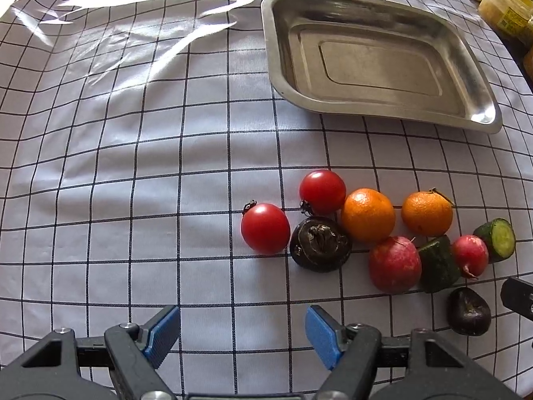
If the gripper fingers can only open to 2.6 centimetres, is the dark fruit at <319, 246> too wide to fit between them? Yes.
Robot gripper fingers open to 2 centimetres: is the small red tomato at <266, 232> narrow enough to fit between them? No.
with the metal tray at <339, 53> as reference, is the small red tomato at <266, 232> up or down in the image Down.
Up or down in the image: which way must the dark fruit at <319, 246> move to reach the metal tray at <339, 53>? Up.
